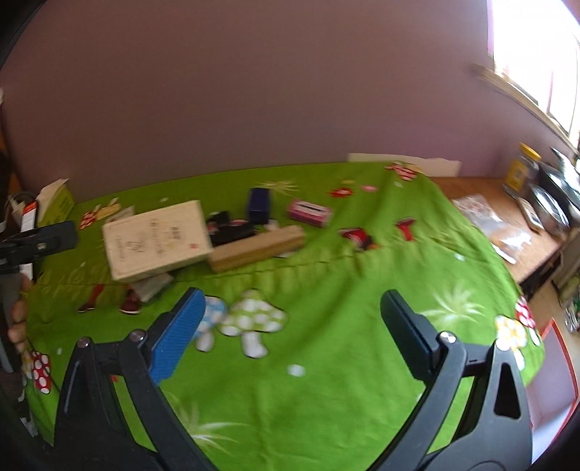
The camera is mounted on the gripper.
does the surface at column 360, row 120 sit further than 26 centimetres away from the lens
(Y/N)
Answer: Y
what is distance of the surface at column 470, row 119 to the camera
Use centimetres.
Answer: That's 34.1 centimetres.
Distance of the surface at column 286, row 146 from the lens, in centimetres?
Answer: Roughly 35.8 centimetres from the viewpoint.
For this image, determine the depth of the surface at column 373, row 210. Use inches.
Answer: Depth: 11.0 inches.
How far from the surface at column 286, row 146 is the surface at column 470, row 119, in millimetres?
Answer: 427 millimetres
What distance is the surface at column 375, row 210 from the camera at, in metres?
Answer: Roughly 0.279 metres.
